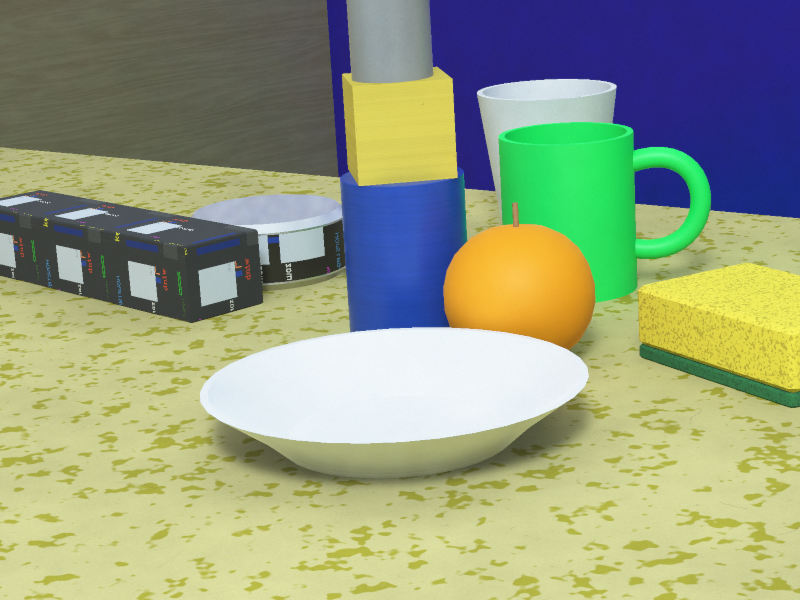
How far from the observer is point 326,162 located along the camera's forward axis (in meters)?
4.964

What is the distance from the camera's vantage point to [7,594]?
1.957ft

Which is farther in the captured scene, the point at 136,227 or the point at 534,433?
the point at 136,227

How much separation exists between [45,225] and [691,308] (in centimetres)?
37.6

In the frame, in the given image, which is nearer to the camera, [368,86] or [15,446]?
[15,446]

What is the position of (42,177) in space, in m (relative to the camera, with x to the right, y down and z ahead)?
(-0.252, -0.086, 1.324)

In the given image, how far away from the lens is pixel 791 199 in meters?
4.062

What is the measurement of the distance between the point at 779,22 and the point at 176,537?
352.7 centimetres

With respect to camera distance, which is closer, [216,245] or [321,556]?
[321,556]

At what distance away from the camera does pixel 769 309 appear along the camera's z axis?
2.470ft

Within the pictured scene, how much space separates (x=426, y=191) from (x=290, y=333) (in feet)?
0.369

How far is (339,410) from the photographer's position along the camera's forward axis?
0.749m

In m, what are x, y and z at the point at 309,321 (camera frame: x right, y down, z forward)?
(-0.043, 0.010, 0.900)

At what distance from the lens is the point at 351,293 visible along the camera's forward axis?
2.752 feet

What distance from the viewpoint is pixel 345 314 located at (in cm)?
90.9

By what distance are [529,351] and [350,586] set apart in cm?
19.4

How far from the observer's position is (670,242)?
0.917 meters
